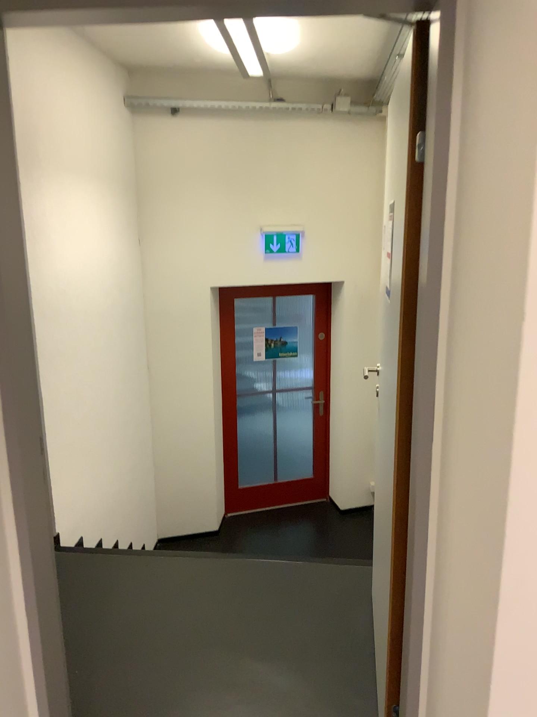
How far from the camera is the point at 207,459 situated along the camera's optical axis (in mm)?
4895

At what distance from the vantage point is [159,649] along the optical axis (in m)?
2.23

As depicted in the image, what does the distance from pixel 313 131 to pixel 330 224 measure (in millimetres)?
713

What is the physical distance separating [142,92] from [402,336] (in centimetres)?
347

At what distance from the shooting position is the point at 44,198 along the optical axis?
283 cm

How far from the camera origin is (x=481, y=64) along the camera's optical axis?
98 cm

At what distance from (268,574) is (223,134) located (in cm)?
313

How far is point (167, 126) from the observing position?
13.9 ft

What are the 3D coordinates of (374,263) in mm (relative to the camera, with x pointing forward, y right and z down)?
(4930, 891, -723)

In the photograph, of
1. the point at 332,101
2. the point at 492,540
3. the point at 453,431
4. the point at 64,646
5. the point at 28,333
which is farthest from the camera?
the point at 332,101

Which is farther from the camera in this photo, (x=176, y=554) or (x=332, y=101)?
(x=332, y=101)

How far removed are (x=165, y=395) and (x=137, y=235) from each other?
1.24m

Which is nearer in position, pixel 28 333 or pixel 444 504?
pixel 444 504

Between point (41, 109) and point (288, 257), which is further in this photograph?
point (288, 257)

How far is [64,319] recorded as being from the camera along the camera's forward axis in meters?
3.00

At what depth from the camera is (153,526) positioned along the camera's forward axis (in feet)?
15.7

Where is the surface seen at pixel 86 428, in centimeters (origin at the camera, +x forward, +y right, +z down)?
(331, -101, 43)

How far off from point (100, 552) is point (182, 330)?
6.82 feet

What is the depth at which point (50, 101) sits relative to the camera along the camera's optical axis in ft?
9.31

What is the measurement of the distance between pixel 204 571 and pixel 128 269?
88.4 inches

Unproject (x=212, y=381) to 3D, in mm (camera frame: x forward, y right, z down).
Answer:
(4781, -441, 243)

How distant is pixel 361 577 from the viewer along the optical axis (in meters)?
2.65

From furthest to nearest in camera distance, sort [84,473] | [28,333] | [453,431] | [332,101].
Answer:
[332,101] → [84,473] → [28,333] → [453,431]
